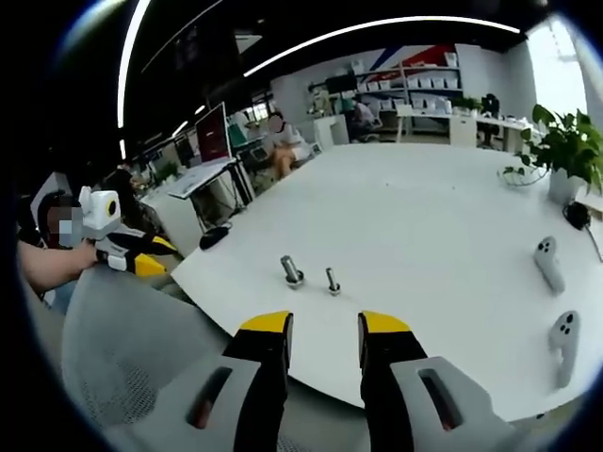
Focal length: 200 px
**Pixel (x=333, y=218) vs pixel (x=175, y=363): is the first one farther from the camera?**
Yes

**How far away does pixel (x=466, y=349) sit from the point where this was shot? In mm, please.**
177 millimetres

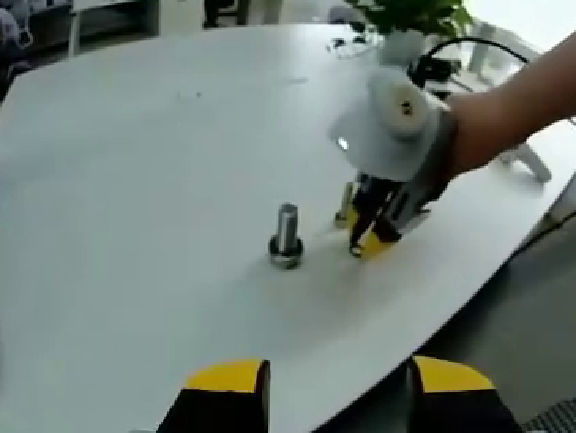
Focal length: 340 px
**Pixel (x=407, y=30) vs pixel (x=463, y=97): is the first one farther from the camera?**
Yes

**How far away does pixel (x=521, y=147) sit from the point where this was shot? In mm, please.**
529 millimetres

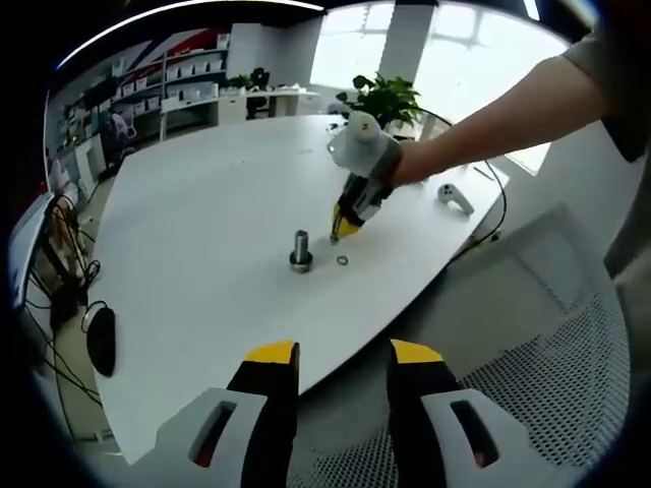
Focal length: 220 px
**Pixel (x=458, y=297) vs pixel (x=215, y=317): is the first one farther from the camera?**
Yes

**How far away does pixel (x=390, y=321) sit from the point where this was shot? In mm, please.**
297 millimetres

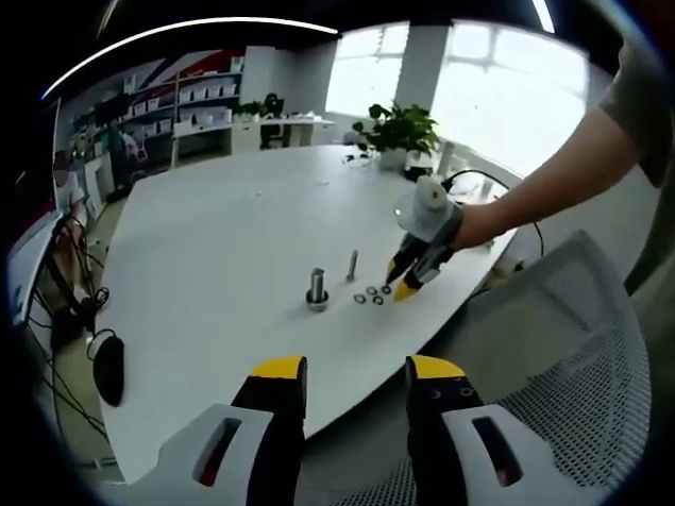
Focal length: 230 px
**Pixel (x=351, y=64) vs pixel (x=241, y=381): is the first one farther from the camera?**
Yes

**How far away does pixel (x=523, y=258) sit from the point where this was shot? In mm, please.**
1788 millimetres

